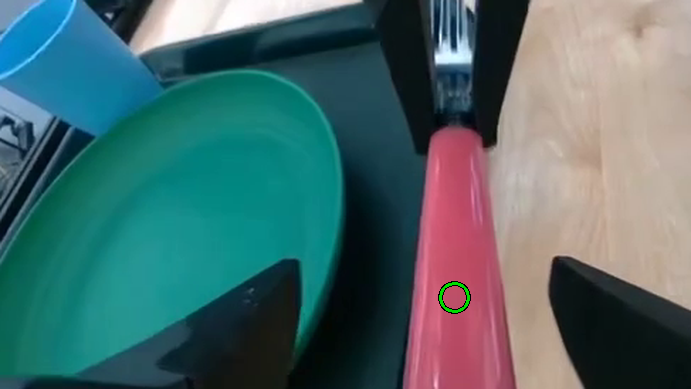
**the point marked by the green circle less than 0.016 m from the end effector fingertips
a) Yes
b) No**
b) No

